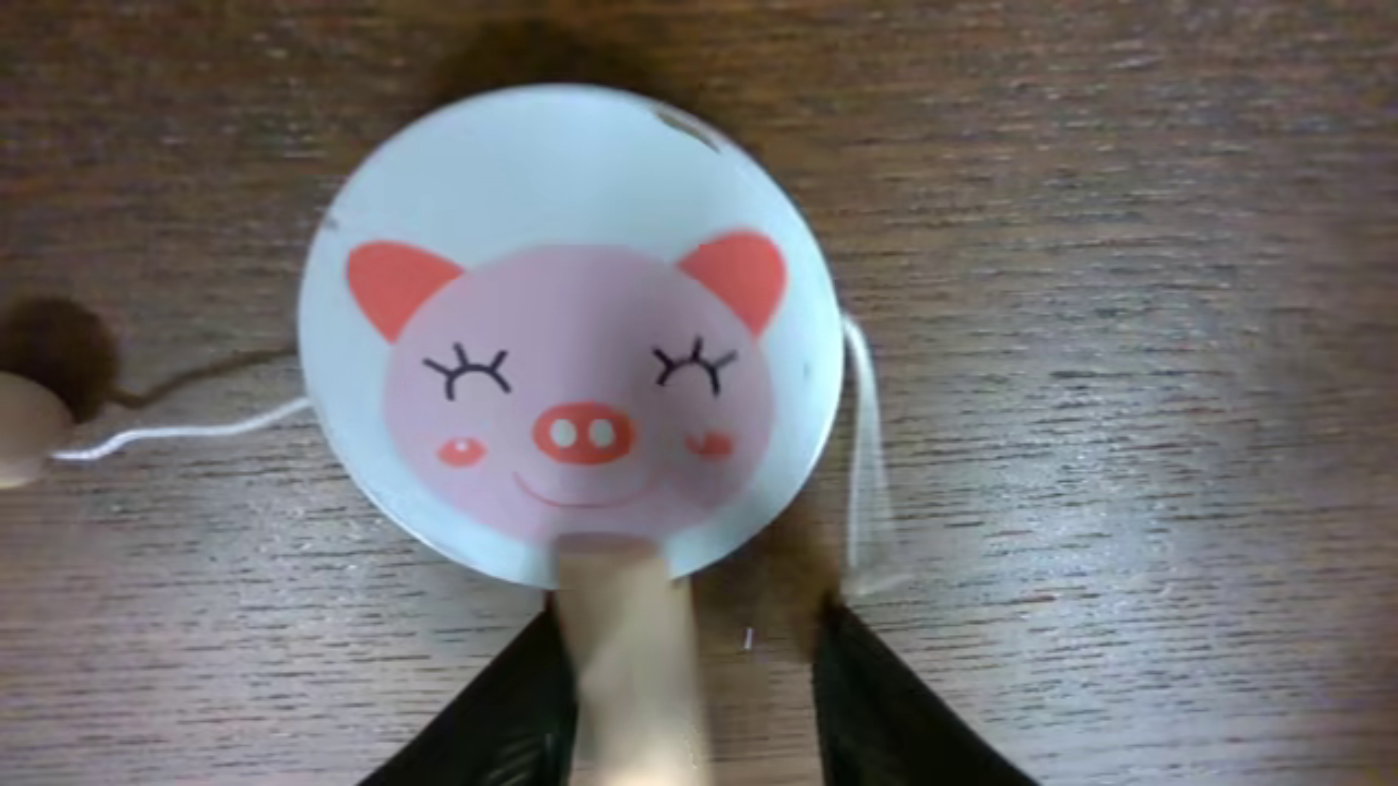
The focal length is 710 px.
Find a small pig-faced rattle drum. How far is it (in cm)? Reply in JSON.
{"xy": [575, 359], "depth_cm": 7.1}
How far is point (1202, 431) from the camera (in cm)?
9.0
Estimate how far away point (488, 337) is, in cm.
7.0
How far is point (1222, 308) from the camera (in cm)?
8.2
